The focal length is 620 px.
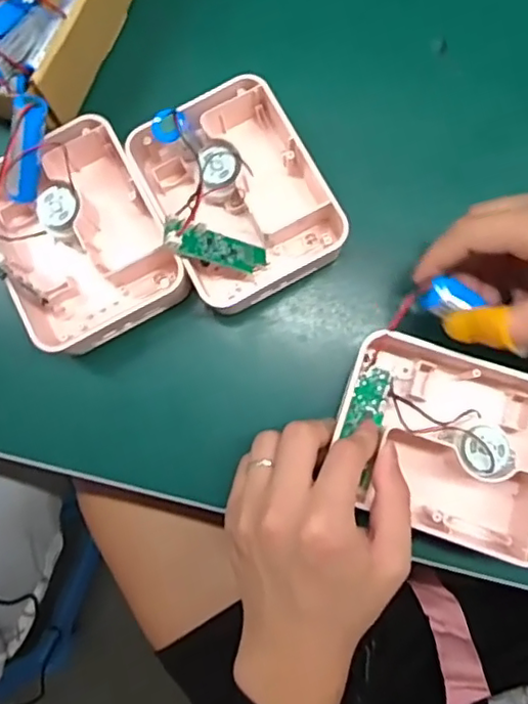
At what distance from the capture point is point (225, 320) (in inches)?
15.99

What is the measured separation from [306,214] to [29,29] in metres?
0.231

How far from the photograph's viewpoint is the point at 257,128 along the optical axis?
1.330 feet

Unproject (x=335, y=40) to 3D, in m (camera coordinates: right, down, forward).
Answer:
(0.052, -0.225, 0.421)

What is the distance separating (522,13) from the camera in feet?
1.362

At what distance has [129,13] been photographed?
0.417 metres

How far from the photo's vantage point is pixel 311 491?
1.072 ft

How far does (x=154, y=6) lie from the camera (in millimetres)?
420

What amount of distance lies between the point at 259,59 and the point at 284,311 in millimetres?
187

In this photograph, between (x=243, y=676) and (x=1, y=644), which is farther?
(x=1, y=644)

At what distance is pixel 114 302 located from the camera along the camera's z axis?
0.401 meters

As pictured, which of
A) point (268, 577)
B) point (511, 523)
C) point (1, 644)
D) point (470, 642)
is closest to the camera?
point (268, 577)

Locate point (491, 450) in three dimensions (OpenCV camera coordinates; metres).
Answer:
(0.126, 0.054, 0.348)

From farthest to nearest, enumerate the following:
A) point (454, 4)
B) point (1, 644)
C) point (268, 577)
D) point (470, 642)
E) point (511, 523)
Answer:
point (1, 644) > point (470, 642) > point (454, 4) > point (511, 523) > point (268, 577)

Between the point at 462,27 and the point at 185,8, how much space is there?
0.200 metres

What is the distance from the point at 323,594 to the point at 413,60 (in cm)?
34.5

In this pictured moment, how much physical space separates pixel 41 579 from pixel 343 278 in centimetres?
48.9

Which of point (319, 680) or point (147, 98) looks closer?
point (319, 680)

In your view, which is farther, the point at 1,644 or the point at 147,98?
the point at 1,644

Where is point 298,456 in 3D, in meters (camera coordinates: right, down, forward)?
(0.018, 0.055, 0.336)

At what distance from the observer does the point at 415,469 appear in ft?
1.277

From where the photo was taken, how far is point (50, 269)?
408 millimetres

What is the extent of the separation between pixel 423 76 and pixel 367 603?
33.5 centimetres
